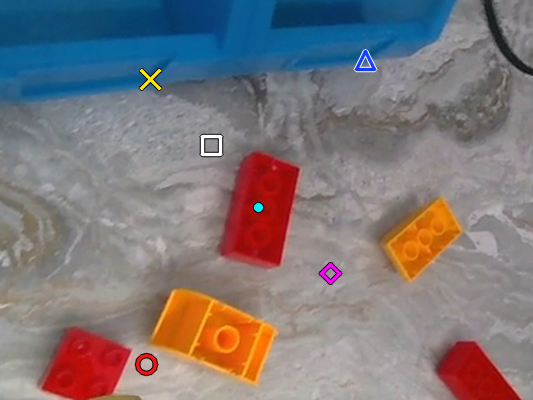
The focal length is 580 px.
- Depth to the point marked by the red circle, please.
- The camera is 31.9 centimetres from the point marked by the red circle.
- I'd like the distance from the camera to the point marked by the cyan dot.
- It's about 34.3 centimetres away.
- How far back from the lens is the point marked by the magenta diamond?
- The camera is 37.8 centimetres from the point marked by the magenta diamond.
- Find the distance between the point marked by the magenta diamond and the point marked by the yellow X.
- My estimate is 16.4 centimetres.
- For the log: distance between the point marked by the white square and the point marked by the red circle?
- 13.3 centimetres
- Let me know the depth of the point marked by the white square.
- 36.0 centimetres or so.
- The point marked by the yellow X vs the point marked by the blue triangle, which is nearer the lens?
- The point marked by the yellow X, it seems.
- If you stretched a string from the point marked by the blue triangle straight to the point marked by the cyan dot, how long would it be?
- My estimate is 13.2 centimetres.
